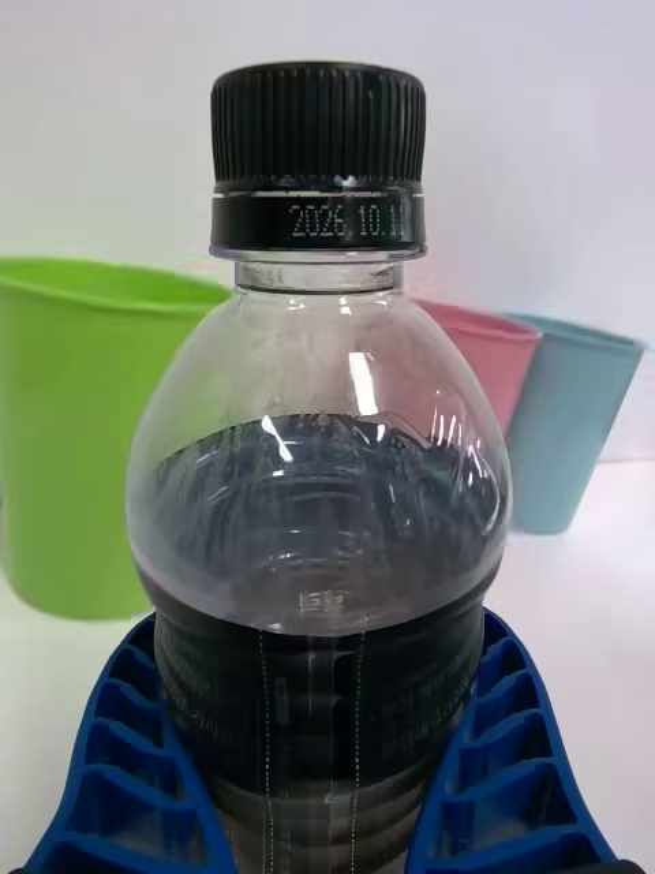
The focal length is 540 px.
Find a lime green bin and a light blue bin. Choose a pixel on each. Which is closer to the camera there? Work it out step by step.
Lime green bin: pixel (75, 362), depth ≈ 28.8 cm
Light blue bin: pixel (569, 399), depth ≈ 53.4 cm
Comparison: 28.8 < 53.4
Closer to the camera: lime green bin
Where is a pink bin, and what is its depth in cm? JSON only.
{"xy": [501, 357], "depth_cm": 45.1}
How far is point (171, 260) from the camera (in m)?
0.450
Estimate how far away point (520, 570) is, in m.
0.522
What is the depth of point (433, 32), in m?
0.469
